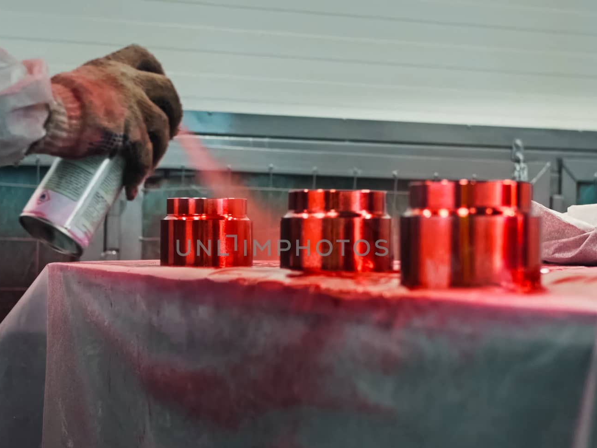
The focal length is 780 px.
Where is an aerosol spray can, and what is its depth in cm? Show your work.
Location: (73, 202)
Endpoints: (38, 239), (116, 156)
Span in pixels = √((116 − 38)² + (239 − 156)²) = 114 px
Real span ≈ 10.0 cm
Depth = focal length × real span / span in pixels = 780 × 10.0 / 114 = 68.4 cm
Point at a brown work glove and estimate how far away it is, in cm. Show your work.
Location: (114, 113)
Endpoints: (29, 149), (179, 101)
Span in pixels = √((179 − 29)² + (149 − 101)²) = 157 px
Real span ≈ 15.7 cm
Depth = focal length × real span / span in pixels = 780 × 15.7 / 157 = 78.0 cm
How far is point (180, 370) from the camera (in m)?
0.538
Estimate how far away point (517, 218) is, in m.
0.427
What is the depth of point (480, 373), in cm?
40.7
